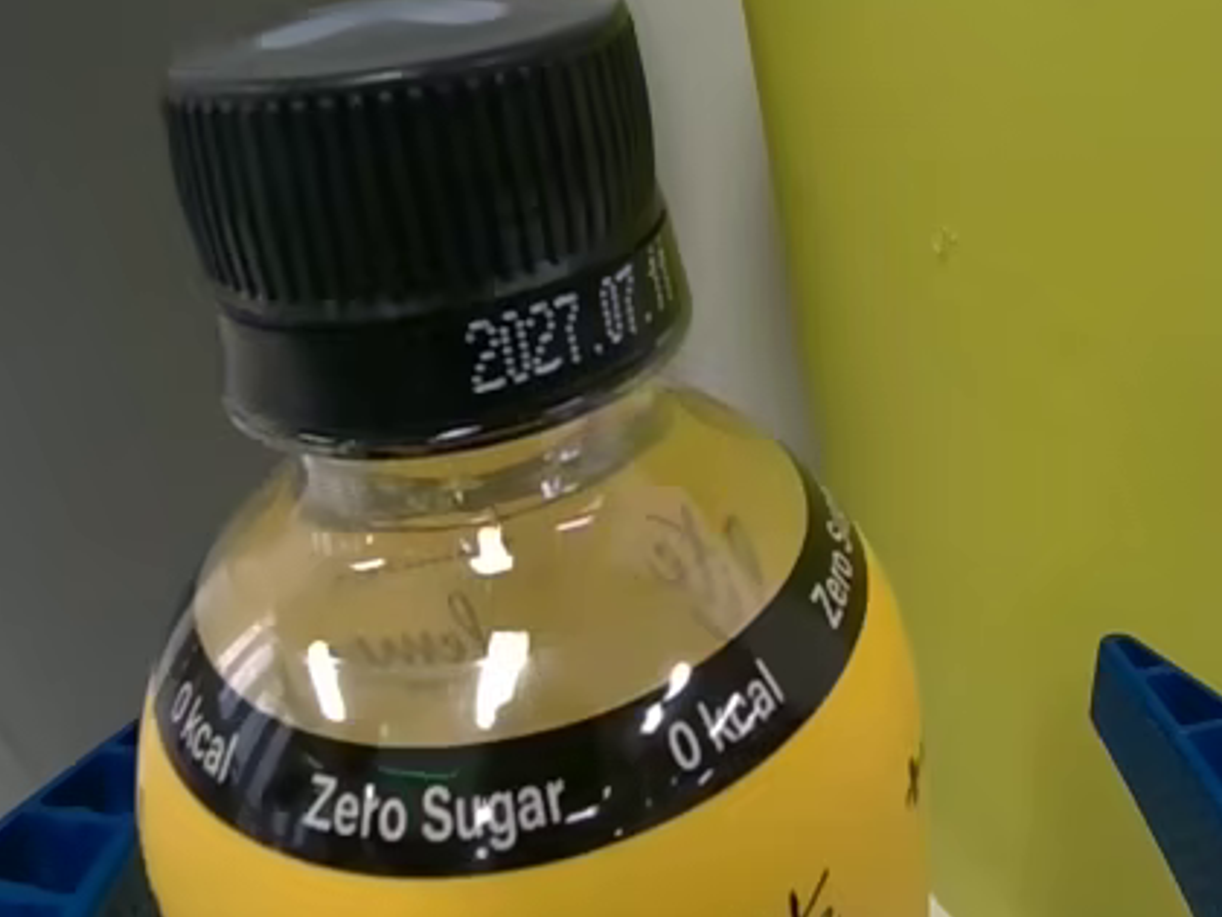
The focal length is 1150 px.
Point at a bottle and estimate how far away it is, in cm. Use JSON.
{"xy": [536, 796], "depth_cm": 6.9}
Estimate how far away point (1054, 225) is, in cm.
13.6
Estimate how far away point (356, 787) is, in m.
0.070
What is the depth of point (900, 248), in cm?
15.8
